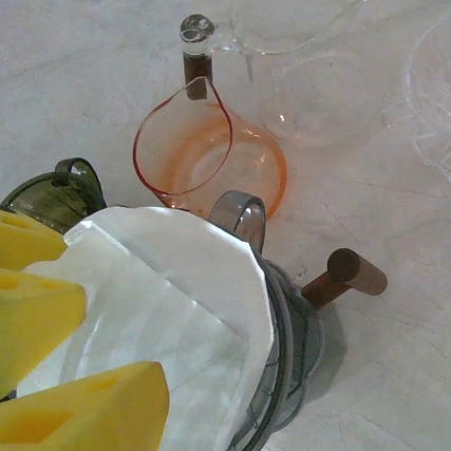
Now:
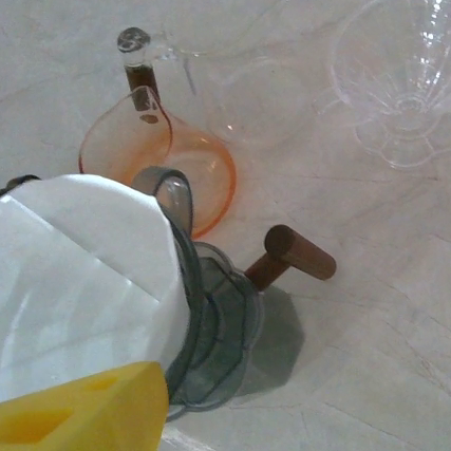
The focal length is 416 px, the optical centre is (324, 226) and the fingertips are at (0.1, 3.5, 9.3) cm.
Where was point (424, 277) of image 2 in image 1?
out of view
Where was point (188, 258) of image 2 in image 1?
[276, 306]
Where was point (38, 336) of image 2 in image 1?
[112, 362]
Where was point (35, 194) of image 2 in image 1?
[117, 222]
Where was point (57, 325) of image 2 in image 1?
[125, 349]
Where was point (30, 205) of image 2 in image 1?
[111, 232]
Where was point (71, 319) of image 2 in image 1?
[138, 343]
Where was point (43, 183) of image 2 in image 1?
[127, 212]
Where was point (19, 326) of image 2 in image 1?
[95, 353]
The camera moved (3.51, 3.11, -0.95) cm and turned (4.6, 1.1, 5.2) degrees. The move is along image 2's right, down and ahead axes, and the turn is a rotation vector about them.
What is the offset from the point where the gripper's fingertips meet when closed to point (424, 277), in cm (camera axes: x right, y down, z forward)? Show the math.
Same point in image 1: out of view, so can't triangulate
Depth ≈ 30.5 cm
Right of the camera = (x - centre x) · depth / focal length = (424 - 324) · 30.5 / 416 = 7.3 cm
Down from the camera = (y - centre y) · depth / focal length = (277 - 226) · 30.5 / 416 = 3.7 cm
Offset = (right, down, depth) - fingertips = (7.3, 3.7, 30.5) - (0.1, 3.5, 9.3) = (7.2, 0.2, 21.2) cm
Between the fingers? no
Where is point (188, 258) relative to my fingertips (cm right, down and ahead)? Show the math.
Same point in image 1: (276, 306)
Lens distortion: small
Corrected for the turn = (276, 306) rotated by (-4.6, -1.1, -5.2) degrees = (276, 346)
Parallax in x = 276 - 188 = 88 px
Pixels from centre = 276 - 324 = -48 px
Depth = (focal length · move right - pixels from centre · move ahead) / parallax = (416 · 3.51 - (-48) · (-0.95)) / 88 = (1460.16 - 45.6) / 88 = 1414.56 / 88 = 16.1 cm
Right of the camera = (x - centre x) · depth / focal length = (188 - 324) · 16.1 / 416 = -5.3 cm
Down from the camera = (y - centre y) · depth / focal length = (258 - 226) · 16.1 / 416 = 1.2 cm
Offset = (right, down, depth) - fingertips = (-5.3, 1.2, 16.1) - (0.1, 3.5, 9.3) = (-5.4, -2.3, 6.8) cm
Between the fingers? no
